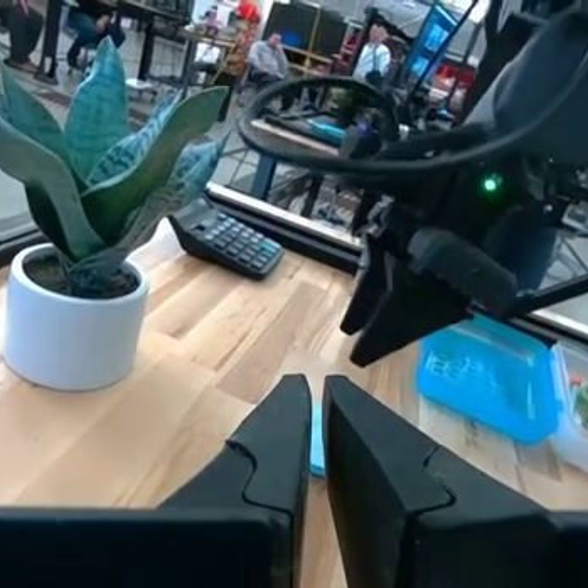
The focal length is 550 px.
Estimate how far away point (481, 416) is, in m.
0.515
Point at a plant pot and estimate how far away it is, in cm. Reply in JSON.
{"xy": [78, 315], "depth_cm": 36.7}
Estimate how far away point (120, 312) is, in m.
0.386
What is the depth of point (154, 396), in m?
0.418
